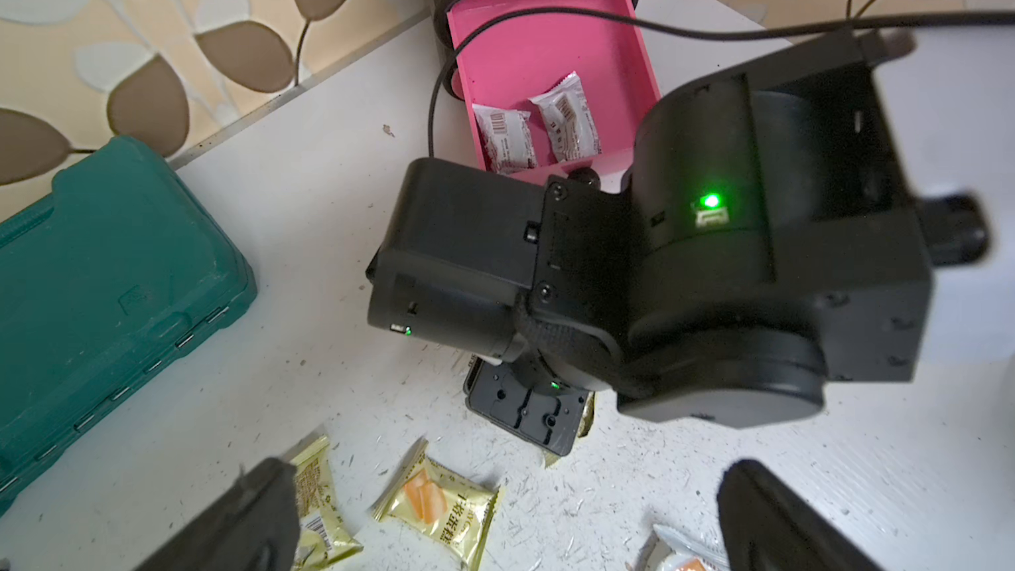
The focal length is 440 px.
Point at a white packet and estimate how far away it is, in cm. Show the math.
Pixel: (564, 110)
Edges: (554, 87), (585, 157)
Apparent span = sqrt((585 - 554)^2 + (157 - 87)^2) = 77 px
Real span: about 7.3 cm
Distance from the camera = focal length * real span / apparent span = 440 * 7.3 / 77 = 41.7 cm
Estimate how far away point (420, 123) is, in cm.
47.7
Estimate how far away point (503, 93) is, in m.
0.441
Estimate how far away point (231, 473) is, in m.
0.317
